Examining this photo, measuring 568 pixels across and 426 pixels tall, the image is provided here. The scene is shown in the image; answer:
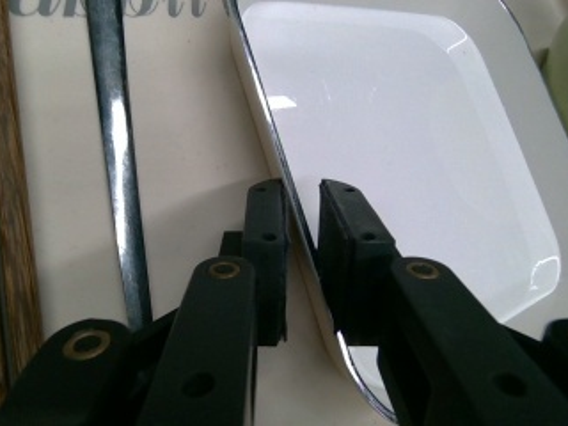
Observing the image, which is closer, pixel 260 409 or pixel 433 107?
pixel 260 409

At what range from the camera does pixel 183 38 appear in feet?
0.381

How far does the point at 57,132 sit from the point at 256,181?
0.054 metres

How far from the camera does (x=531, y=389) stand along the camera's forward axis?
4.6 cm

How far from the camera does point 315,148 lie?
0.410 feet

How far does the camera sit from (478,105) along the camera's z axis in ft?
0.599

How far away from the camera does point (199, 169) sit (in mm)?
108

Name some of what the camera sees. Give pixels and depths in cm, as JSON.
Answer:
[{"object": "metal utensil handle", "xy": [118, 158], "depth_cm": 9.8}, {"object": "white square plate", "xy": [414, 151], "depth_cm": 15.4}]

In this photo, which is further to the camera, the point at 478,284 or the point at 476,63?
the point at 476,63

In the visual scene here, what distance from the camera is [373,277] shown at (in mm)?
75

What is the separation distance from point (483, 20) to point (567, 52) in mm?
47

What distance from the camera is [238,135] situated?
0.116 metres

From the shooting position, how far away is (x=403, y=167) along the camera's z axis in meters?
0.149

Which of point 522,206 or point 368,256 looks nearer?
point 368,256

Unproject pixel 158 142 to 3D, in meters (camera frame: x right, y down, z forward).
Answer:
(-0.034, -0.019, 0.104)

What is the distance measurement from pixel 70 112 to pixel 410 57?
137 millimetres

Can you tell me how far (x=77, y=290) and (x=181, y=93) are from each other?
0.061 m

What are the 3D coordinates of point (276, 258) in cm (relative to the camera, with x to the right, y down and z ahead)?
(-0.2, 0.9, 7.4)
